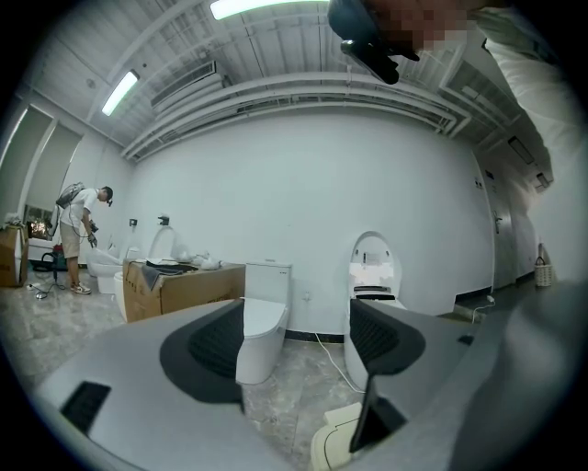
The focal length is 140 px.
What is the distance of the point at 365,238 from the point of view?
1065 mm

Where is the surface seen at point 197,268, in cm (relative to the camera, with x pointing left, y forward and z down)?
(67.4, 83.0, 23.5)

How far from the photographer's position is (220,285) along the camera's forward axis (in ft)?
2.79

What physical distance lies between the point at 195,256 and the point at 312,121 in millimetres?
1888

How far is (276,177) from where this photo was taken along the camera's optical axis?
4.265 ft

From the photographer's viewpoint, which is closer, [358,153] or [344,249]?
[344,249]

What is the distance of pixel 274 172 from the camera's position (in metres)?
1.31

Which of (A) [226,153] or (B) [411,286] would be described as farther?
(A) [226,153]

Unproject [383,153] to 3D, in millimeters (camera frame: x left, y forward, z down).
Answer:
(-932, 1198, -858)

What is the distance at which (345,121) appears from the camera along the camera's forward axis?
1.30 m

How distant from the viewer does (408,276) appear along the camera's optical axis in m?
1.02

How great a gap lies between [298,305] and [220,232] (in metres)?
1.03

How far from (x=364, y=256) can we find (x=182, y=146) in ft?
9.50

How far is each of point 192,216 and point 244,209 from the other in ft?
2.34

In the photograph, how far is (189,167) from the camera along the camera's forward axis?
1519 mm

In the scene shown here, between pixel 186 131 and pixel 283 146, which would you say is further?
pixel 186 131

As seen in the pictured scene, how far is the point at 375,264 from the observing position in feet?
3.23

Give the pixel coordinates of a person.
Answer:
(73,235)
